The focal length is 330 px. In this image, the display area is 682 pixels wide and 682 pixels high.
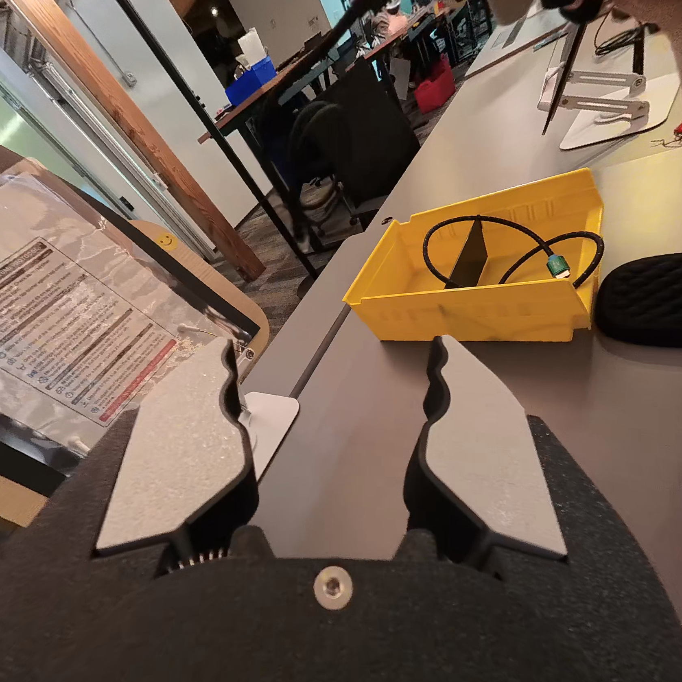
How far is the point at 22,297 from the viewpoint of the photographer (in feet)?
1.100

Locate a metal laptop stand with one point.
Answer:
(607, 99)

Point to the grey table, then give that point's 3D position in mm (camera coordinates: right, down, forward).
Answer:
(582, 407), at (240, 68, 323)

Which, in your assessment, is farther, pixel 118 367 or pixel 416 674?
pixel 118 367

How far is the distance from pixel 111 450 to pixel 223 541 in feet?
0.110

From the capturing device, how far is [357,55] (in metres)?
3.887

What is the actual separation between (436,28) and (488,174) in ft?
16.547

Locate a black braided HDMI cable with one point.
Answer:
[520,227]

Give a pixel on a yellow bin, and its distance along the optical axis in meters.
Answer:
(476, 306), 0.389 meters

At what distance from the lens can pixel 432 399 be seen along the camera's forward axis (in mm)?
103

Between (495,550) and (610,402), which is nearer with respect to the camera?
(495,550)

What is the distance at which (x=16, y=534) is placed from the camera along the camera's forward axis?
2.227 m

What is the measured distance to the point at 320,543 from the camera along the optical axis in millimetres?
353

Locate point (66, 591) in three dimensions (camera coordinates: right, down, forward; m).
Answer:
(-0.043, 0.040, 0.049)

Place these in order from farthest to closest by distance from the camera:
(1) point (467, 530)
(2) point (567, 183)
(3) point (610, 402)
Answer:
(2) point (567, 183) → (3) point (610, 402) → (1) point (467, 530)

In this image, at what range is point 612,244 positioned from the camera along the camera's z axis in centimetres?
45.4

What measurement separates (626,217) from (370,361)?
1.359 ft

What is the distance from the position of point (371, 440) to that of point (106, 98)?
3.128 meters

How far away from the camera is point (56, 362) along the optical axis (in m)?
0.339

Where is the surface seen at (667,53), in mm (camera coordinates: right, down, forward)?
(753, -658, 804)

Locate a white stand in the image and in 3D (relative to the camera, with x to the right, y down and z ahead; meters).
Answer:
(276,423), at (-0.104, 0.137, 0.524)

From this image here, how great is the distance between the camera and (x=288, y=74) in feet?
7.114

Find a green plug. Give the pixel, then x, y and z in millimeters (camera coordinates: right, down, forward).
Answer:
(557, 266), at (267, -89, 414)
